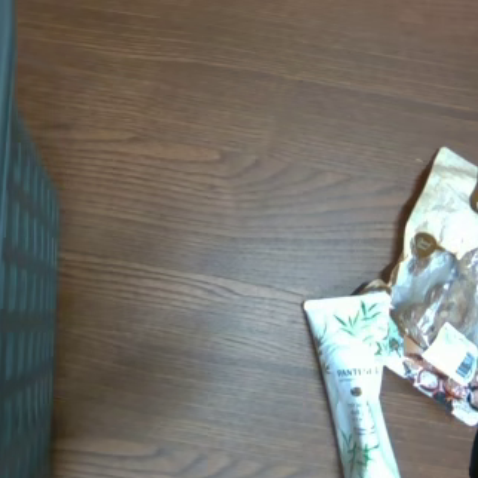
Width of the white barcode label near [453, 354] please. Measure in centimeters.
4.7

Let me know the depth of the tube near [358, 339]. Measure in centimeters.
43.0

